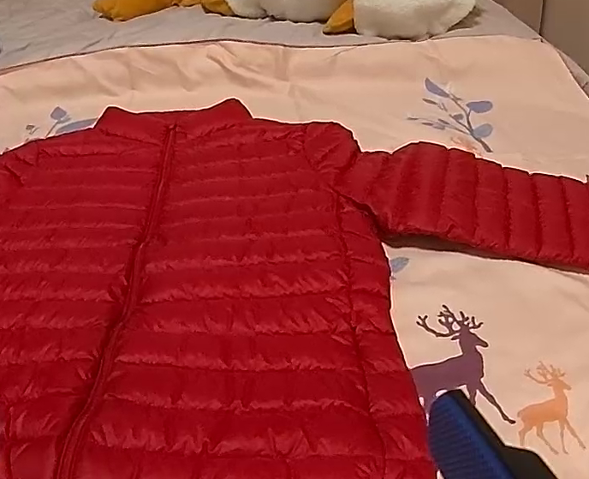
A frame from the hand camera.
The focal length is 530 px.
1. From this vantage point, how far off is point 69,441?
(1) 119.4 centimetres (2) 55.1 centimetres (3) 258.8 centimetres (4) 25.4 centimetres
(4) 25.4 centimetres
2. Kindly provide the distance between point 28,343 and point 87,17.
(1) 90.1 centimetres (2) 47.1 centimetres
(1) 90.1 centimetres
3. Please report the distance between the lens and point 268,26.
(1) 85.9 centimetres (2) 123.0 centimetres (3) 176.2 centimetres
(1) 85.9 centimetres
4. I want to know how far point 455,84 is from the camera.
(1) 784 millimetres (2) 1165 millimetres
(1) 784 millimetres
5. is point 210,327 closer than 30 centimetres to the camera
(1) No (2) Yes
(1) No
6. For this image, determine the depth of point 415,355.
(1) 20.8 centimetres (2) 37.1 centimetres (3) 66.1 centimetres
(2) 37.1 centimetres
